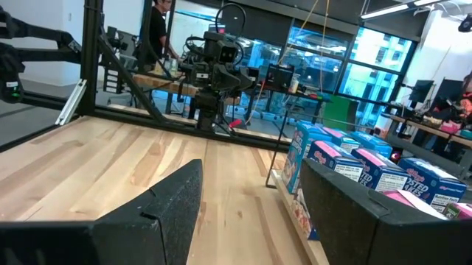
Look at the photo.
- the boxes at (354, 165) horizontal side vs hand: Right.
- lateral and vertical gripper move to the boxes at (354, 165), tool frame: 5.5 inches right, 3.5 inches down.
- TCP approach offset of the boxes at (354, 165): 6.7 inches.
